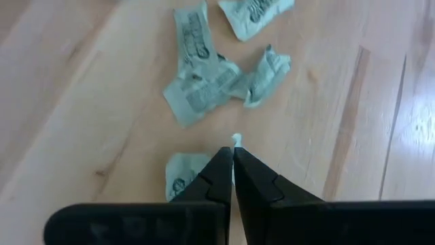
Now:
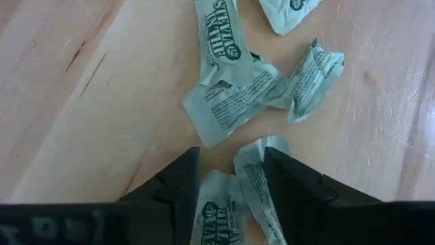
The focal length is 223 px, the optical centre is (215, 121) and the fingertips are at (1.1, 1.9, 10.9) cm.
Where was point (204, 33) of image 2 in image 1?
[181, 38]
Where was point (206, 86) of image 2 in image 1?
[182, 79]
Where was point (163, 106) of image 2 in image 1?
[146, 96]
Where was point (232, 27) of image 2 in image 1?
[203, 34]
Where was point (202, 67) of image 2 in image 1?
[179, 64]
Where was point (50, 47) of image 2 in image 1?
[53, 44]
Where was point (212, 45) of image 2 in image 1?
[187, 47]
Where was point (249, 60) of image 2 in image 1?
[216, 59]
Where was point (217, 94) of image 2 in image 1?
[191, 86]
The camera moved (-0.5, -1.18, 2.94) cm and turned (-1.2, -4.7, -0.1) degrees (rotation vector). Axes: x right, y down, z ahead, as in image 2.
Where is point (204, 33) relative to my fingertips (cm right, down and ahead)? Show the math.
Match in image 1: (181, 38)
Lens distortion: small
With the camera's turn undone = (181, 38) rotated by (1.2, 4.7, 0.1) degrees = (199, 33)
Shift in x = 199 - 204 = -5 px, too small to triangulate
Depth: about 11.3 cm
Right of the camera = (x - centre x) * depth / focal length = (204 - 215) * 11.3 / 223 = -0.6 cm
Down from the camera = (y - centre y) * depth / focal length = (33 - 121) * 11.3 / 223 = -4.5 cm
From the fingertips = (right, down, depth) - fingertips = (-0.6, -4.5, 11.3) - (1.1, 1.9, 10.9) = (-1.7, -6.4, 0.4) cm
If I closed now, would that point be between the fingertips? no
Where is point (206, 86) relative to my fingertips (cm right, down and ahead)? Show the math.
Match in image 1: (182, 79)
Lens distortion: small
With the camera's turn undone = (182, 79) rotated by (1.2, 4.7, 0.1) degrees = (200, 74)
Shift in y = 74 - 86 = -12 px
Pixels from centre = 74 - 121 = -47 px
Depth = (focal length * move down - pixels from centre * move ahead) / shift = (223 * (-1.18) - (-47) * 2.94) / (-12) = (-263.14 - (-138.18)) / (-12) = -124.96 / (-12) = 10.4 cm
Right of the camera = (x - centre x) * depth / focal length = (206 - 215) * 10.4 / 223 = -0.4 cm
Down from the camera = (y - centre y) * depth / focal length = (86 - 121) * 10.4 / 223 = -1.6 cm
From the fingertips = (right, down, depth) - fingertips = (-0.4, -1.6, 10.4) - (1.1, 1.9, 10.9) = (-1.5, -3.5, -0.5) cm
If I closed now, would that point be between the fingertips? no
